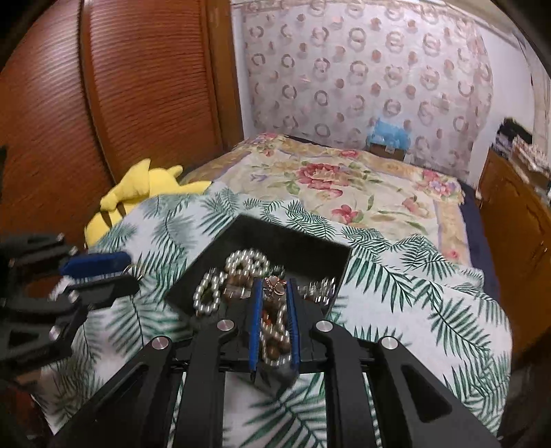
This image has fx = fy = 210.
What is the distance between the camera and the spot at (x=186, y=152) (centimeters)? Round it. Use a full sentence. The distance between the lens and the spot at (x=186, y=152) is 104 centimeters.
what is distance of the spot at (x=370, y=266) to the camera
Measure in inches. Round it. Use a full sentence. The distance between the lens and the spot at (x=370, y=266) is 9 inches.
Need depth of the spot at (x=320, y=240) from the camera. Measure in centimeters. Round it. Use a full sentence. The distance from the camera to the spot at (x=320, y=240) is 20 centimeters.
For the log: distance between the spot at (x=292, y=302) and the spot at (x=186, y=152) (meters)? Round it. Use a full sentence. As the crow flies, the spot at (x=292, y=302) to the spot at (x=186, y=152) is 1.16 meters.
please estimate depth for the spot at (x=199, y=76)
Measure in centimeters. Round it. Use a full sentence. The camera is separated from the spot at (x=199, y=76) by 89 centimeters.
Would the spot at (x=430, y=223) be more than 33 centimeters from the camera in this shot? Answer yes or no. Yes.
